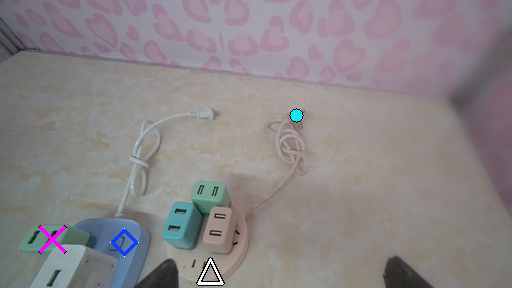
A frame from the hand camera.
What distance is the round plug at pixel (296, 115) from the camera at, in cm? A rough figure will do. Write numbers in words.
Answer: Thirty-nine centimetres.
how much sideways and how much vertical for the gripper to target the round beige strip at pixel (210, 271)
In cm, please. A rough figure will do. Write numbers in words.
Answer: Left eight centimetres and down fourteen centimetres.
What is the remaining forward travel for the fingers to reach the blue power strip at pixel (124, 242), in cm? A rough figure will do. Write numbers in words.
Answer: Twelve centimetres.
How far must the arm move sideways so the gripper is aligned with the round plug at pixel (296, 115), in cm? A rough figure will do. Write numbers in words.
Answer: Right three centimetres.
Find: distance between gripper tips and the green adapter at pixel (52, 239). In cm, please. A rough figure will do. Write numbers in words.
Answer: Twenty-seven centimetres.
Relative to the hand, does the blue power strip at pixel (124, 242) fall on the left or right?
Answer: Left.
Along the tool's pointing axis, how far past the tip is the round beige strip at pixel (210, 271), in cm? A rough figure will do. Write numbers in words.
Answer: Ten centimetres.
